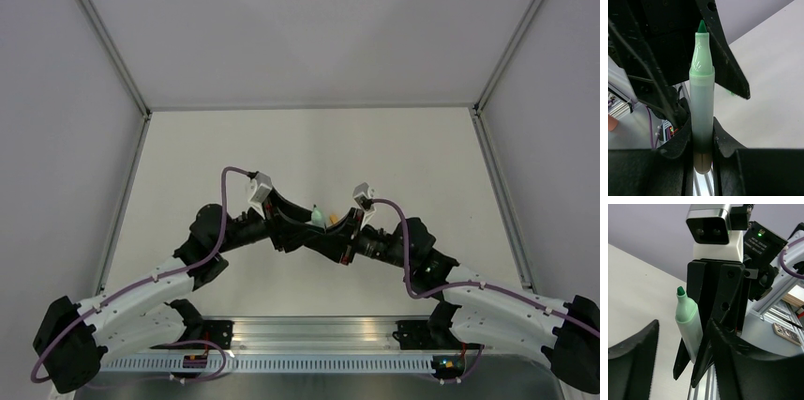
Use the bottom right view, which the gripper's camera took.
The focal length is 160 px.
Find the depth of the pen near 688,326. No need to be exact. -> 5 inches
